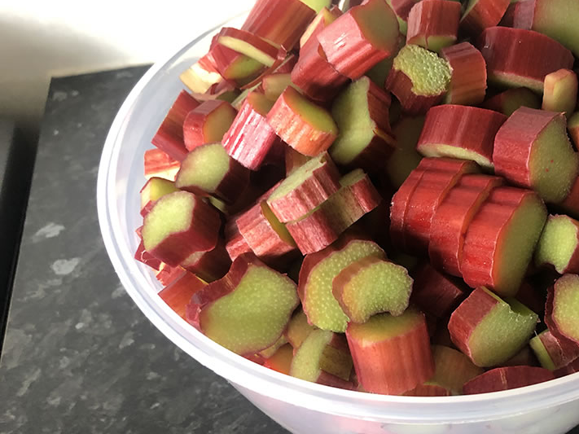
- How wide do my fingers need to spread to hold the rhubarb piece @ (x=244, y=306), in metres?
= 0.033
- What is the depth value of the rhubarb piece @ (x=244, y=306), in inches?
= 12.2
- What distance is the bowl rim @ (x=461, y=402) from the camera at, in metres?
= 0.291
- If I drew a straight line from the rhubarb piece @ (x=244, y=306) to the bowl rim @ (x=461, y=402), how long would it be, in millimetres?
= 73
